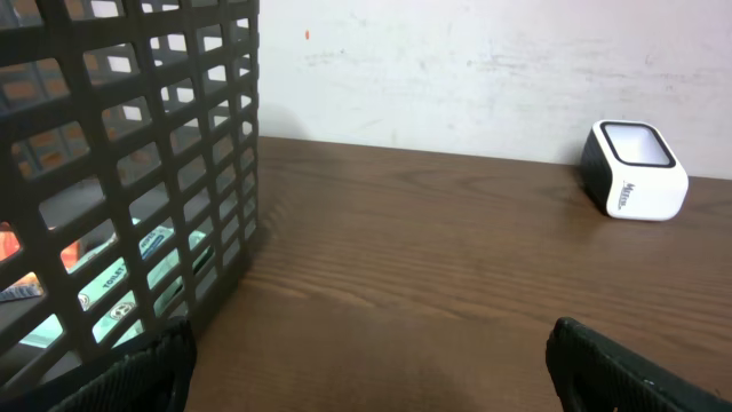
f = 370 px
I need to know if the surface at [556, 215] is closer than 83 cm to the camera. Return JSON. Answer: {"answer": true}
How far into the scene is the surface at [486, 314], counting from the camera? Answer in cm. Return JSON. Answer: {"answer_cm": 31.9}
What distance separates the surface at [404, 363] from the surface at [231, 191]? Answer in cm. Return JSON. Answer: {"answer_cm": 18.1}
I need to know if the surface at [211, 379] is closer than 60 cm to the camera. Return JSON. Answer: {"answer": true}
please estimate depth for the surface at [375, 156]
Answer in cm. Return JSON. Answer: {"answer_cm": 58.6}
